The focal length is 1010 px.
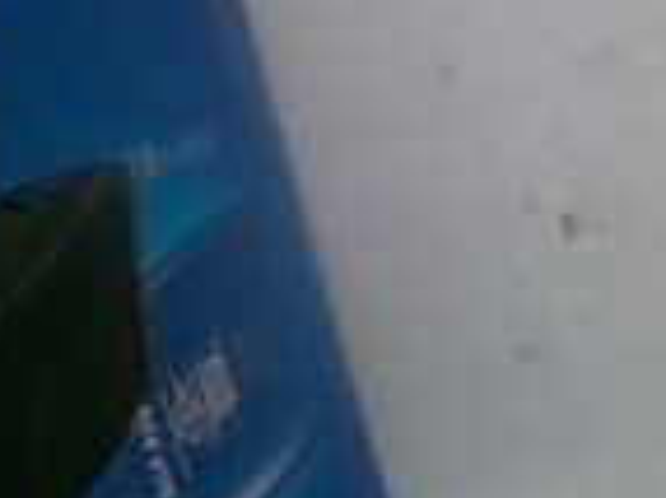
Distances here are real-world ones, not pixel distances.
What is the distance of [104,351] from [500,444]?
24.4cm

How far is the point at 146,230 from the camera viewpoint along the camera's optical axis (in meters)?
0.21

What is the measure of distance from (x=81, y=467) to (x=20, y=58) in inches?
4.17

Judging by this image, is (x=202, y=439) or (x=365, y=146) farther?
(x=365, y=146)

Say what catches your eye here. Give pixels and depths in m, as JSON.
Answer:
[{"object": "box", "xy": [183, 53], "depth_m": 0.249}]

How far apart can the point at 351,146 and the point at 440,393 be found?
0.268ft

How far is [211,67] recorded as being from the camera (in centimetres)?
26.6

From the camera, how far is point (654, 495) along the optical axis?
1.025 ft

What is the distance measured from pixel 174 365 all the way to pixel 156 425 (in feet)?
0.05

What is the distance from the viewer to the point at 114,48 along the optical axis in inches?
8.43

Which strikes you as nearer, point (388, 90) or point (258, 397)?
point (258, 397)

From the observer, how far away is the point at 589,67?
11.26 inches

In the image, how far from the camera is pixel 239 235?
0.26 m

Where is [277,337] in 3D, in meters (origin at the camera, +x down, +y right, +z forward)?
(0.022, -0.013, 0.270)

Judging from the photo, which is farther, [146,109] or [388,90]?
[388,90]

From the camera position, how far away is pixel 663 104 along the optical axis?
283 mm

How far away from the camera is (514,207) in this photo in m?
0.30

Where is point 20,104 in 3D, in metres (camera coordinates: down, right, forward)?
(-0.024, -0.051, 0.174)
